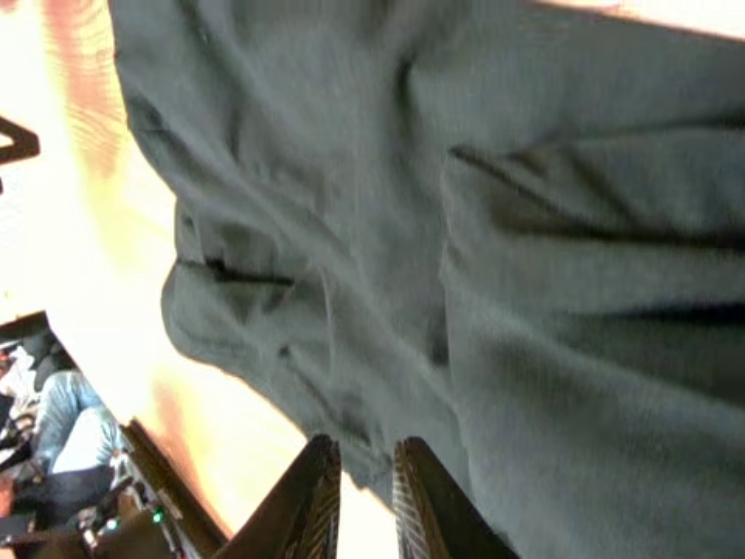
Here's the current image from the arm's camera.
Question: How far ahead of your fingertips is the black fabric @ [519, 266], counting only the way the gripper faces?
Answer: I'd say 47 millimeters.

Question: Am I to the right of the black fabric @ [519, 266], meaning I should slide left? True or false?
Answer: False.

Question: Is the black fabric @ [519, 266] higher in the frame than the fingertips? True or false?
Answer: True.

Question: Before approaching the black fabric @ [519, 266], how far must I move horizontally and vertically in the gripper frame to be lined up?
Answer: Shift 39 millimeters to the right and 20 millimeters up.

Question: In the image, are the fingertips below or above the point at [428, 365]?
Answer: In the image, the fingertips are below the point at [428, 365].

